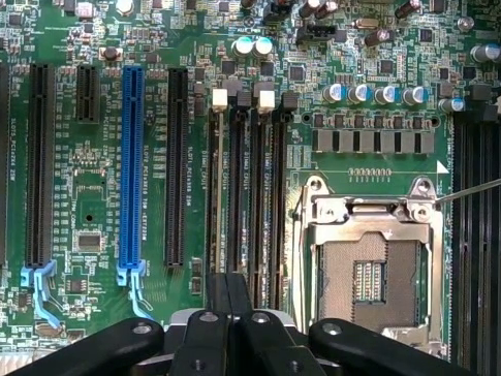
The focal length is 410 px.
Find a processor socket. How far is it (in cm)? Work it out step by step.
Pixel: (373, 262)
Endpoints: (291, 264), (441, 265)
Apparent size = sqrt((441 - 291)^2 + (265 - 264)^2) = 150 px
Real size: about 7.8 cm
Depth = focal length * real size / apparent size = 410 * 7.8 / 150 = 21.3 cm
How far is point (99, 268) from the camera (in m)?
0.19
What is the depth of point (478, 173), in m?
0.20
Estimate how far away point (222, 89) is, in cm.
17.8
